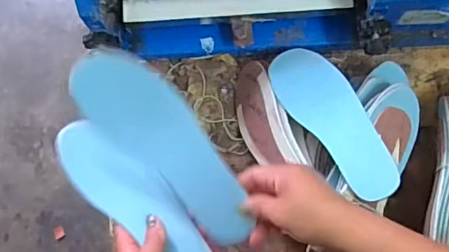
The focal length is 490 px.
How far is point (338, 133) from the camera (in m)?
0.602
